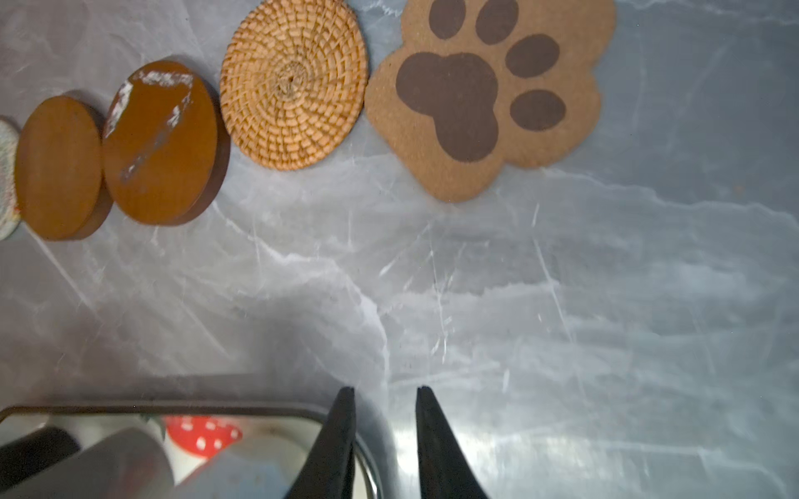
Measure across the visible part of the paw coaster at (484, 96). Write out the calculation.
Physical size ≈ 12.1 cm
Edge pixels: (365, 101), (600, 101)
Size in pixels = 600 - 365 = 235 px
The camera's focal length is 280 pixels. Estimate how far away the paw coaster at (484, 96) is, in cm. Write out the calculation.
Depth = focal length × physical size / size in pixels = 280 × 12.1 / 235 = 14.4 cm
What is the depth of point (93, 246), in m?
0.23
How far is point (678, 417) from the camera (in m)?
0.13
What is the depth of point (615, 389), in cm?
13.7
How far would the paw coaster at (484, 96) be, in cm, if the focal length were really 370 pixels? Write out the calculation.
Depth = focal length × physical size / size in pixels = 370 × 12.1 / 235 = 19.1 cm
